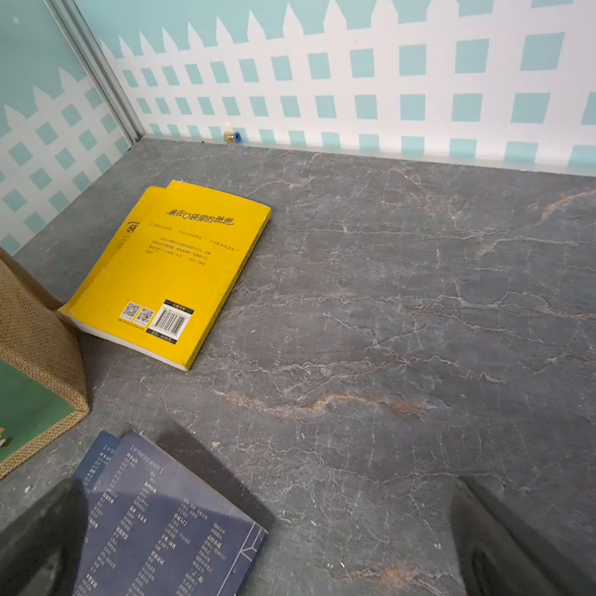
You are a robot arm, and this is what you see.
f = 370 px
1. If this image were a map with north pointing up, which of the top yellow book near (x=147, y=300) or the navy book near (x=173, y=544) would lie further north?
the top yellow book
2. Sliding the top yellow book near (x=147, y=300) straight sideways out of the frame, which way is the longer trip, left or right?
right
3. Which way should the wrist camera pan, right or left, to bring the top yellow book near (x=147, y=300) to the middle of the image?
left
